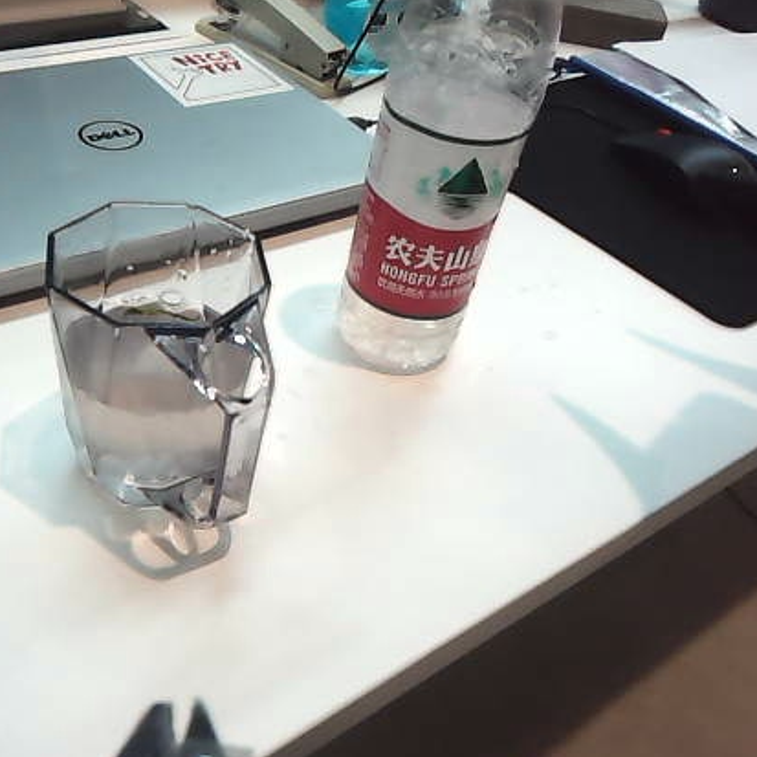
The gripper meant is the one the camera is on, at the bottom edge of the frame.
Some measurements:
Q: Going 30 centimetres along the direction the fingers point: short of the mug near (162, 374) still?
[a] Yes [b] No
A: [b] No
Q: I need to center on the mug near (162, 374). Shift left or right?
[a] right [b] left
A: [b] left
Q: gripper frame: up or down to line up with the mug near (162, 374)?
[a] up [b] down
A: [b] down
